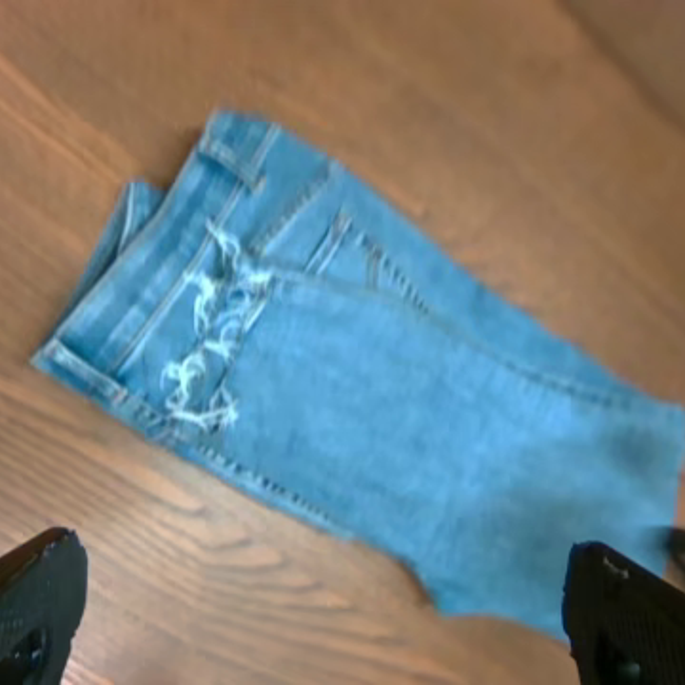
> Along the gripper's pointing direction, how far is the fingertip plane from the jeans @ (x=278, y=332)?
329 millimeters.
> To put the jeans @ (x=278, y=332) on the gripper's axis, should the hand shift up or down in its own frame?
Down.
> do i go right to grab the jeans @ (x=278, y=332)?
No.
